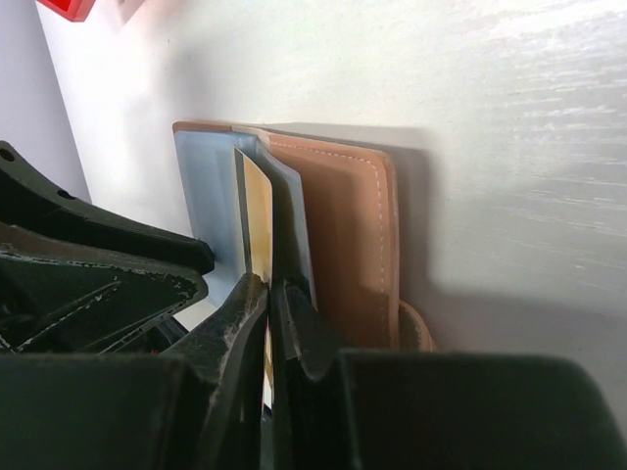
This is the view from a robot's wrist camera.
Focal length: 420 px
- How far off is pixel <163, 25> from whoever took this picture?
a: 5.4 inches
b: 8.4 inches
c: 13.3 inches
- b: 8.4 inches
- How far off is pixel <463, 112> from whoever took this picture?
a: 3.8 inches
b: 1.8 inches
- a: 3.8 inches
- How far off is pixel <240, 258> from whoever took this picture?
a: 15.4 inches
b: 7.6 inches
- b: 7.6 inches
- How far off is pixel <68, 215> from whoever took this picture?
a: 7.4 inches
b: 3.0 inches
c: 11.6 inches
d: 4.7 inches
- a: 7.4 inches
